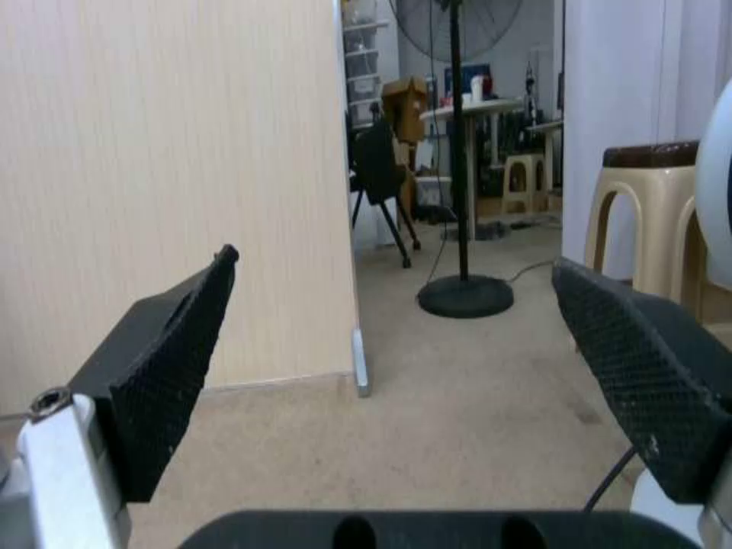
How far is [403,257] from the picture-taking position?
7.456 ft

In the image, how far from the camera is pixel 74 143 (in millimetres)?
1033

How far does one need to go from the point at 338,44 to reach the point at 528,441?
3.016 ft

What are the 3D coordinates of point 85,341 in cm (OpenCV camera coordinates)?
(-85.0, 14.4, 110.9)

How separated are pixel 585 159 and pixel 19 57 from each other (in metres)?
1.780

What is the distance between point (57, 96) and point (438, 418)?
48.01 inches

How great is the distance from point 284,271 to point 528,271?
134.4cm

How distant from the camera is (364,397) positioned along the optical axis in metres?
1.051

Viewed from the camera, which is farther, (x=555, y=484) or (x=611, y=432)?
(x=611, y=432)

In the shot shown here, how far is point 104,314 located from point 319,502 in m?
0.826

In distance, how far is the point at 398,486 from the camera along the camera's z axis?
748 mm

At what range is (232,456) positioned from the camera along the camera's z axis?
2.880 ft

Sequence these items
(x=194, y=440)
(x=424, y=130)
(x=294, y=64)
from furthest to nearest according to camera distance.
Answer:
1. (x=424, y=130)
2. (x=294, y=64)
3. (x=194, y=440)

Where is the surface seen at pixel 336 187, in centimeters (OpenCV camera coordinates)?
(-9.0, -19.8, 109.1)

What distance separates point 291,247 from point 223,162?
0.868 ft

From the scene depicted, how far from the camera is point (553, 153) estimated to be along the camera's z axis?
4.387m

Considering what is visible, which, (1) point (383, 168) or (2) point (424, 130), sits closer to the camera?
(1) point (383, 168)

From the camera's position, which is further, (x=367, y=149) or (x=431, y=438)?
(x=367, y=149)

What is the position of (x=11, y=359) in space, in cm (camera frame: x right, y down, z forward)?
(-106.9, 18.5, 110.4)

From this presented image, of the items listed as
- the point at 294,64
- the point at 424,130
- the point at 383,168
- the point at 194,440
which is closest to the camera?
the point at 194,440

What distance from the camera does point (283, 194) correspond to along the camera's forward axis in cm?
108.5

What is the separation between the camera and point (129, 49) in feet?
3.312

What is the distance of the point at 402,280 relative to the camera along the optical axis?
2021 millimetres
